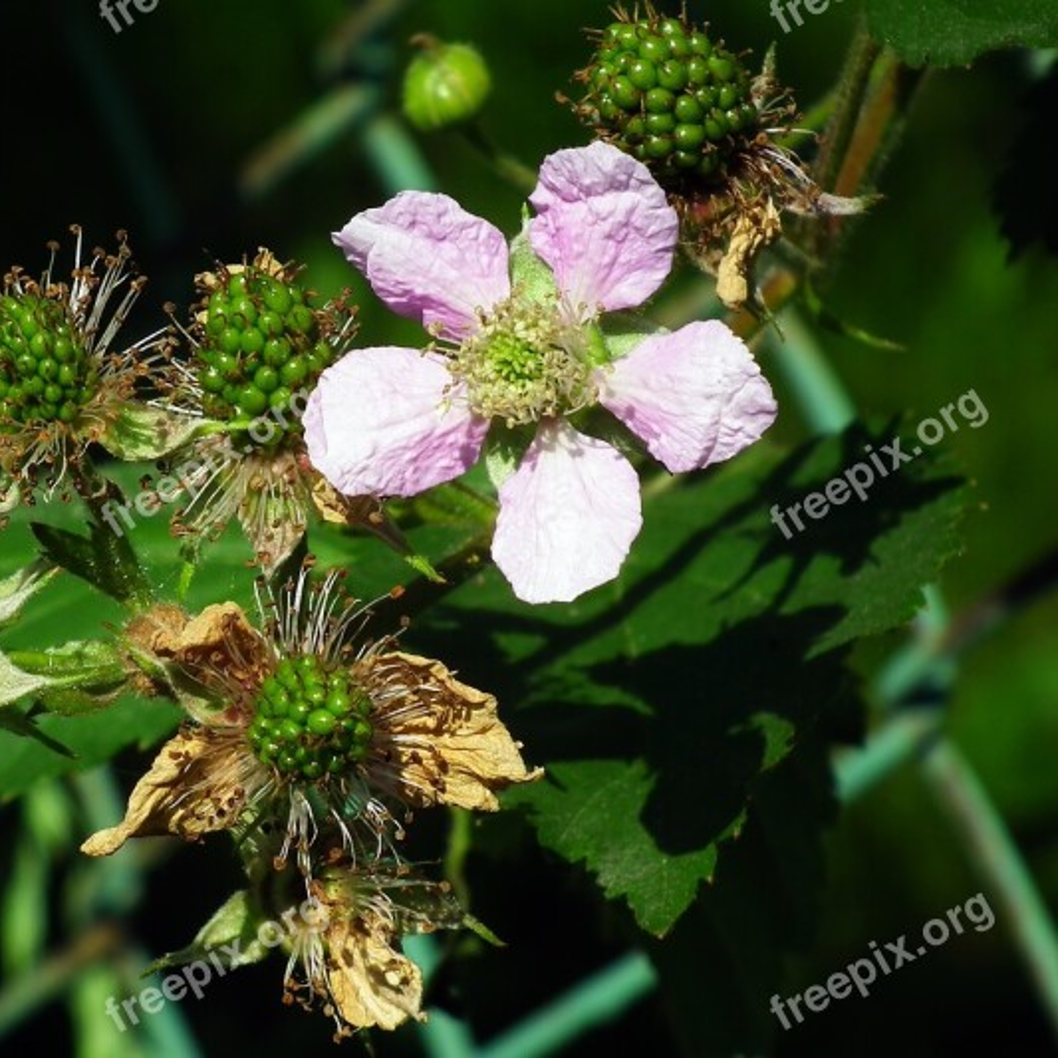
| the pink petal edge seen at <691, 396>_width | 0.9 centimetres |
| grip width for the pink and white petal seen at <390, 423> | 0.9 centimetres |
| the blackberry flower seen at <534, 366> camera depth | 19.2 centimetres |
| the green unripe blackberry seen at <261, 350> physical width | 0.9 centimetres |
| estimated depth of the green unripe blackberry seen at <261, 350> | 19.2 centimetres |
